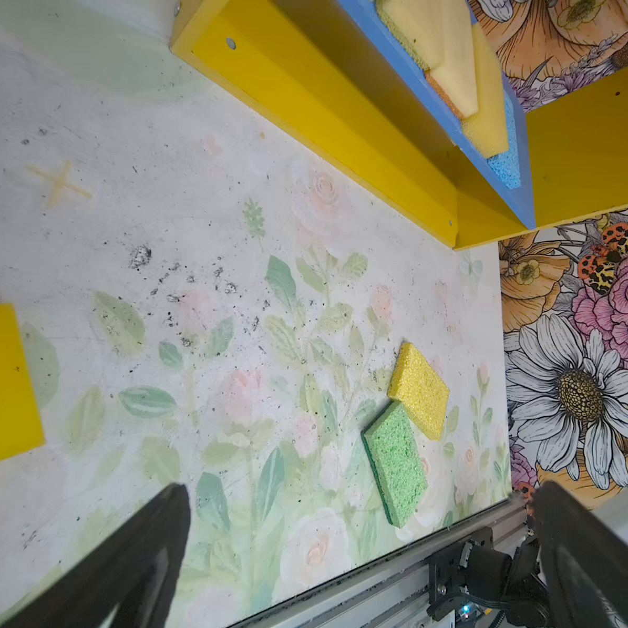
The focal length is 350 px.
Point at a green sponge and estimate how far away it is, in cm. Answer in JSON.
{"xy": [392, 450], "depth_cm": 41.2}
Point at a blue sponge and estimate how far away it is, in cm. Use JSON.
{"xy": [504, 163], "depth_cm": 42.4}
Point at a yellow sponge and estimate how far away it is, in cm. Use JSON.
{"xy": [420, 388], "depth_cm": 48.0}
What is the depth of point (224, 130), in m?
0.317
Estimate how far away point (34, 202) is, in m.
0.212
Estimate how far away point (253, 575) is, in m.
0.285
